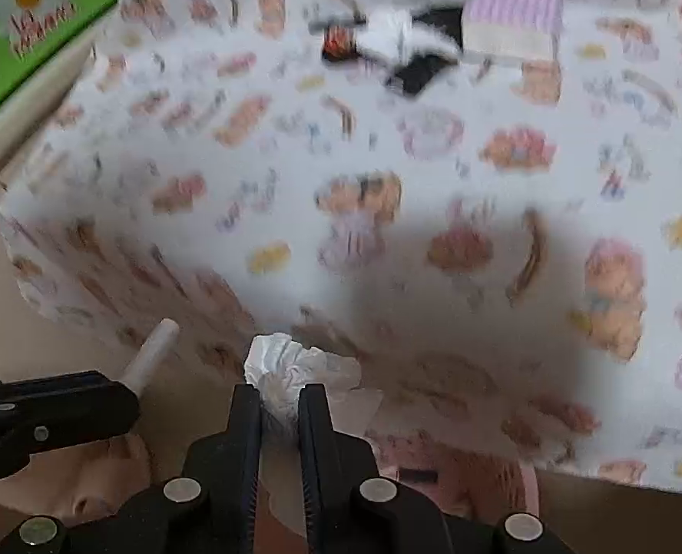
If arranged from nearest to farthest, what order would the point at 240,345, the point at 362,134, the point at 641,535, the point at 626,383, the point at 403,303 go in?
1. the point at 626,383
2. the point at 403,303
3. the point at 362,134
4. the point at 240,345
5. the point at 641,535

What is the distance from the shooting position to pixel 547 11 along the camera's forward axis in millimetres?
225

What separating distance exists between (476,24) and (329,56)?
0.092m

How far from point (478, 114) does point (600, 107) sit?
62 mm

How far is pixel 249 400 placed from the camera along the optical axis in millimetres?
111

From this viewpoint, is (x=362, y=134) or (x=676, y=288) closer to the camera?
(x=676, y=288)

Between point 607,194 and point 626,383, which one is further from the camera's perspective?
point 607,194

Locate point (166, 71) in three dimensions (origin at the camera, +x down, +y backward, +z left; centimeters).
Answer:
(-17.0, -34.1, 13.9)

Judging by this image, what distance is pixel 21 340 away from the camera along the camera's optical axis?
1.503 ft

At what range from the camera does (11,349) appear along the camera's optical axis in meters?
0.448

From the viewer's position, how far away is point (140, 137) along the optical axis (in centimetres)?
28.3

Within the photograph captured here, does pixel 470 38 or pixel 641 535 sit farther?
pixel 641 535

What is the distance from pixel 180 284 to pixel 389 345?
0.110 m

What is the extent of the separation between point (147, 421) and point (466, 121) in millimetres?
620

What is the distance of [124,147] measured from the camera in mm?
283

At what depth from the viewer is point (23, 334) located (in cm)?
46.0

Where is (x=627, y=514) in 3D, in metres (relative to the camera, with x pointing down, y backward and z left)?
(0.257, -0.404, -0.327)

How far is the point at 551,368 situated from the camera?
140 millimetres

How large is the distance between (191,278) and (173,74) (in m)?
0.209

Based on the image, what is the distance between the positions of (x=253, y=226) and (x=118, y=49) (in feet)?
0.938

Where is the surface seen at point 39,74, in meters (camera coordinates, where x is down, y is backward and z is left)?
(-0.233, -0.419, 0.334)

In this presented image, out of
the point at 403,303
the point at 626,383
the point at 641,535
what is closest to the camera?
the point at 626,383

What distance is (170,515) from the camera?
68 mm
